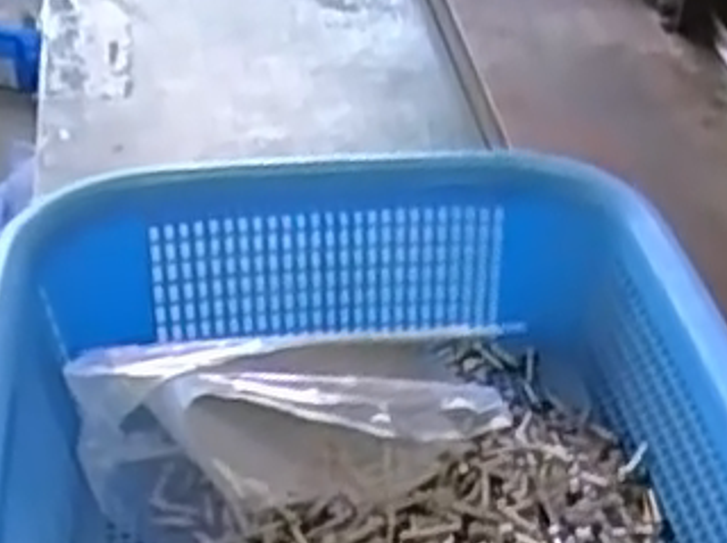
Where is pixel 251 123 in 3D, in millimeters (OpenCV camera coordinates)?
(-50, -67, 628)

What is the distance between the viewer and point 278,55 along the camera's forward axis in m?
0.672

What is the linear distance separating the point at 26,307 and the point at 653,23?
35.0 centimetres

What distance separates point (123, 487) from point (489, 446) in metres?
0.108

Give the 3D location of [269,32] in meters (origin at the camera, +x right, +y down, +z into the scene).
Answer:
(-0.046, -0.119, 0.690)

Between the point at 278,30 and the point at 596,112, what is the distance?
0.601 feet

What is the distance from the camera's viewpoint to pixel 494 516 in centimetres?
37.6

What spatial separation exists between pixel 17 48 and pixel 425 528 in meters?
1.914

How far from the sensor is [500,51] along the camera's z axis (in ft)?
2.081

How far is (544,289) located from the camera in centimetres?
46.7

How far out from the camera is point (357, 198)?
463mm

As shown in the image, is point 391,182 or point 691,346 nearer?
point 691,346

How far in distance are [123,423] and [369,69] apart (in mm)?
313

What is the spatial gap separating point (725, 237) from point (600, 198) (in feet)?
0.304

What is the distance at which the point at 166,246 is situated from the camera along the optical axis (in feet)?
1.509

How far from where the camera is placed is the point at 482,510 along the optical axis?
0.379 m

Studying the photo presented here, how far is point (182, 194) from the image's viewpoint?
1.502 feet

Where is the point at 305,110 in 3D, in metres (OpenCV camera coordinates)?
(-0.026, -0.074, 0.637)

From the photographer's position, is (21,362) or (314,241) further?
(314,241)

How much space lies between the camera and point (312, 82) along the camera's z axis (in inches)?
25.66
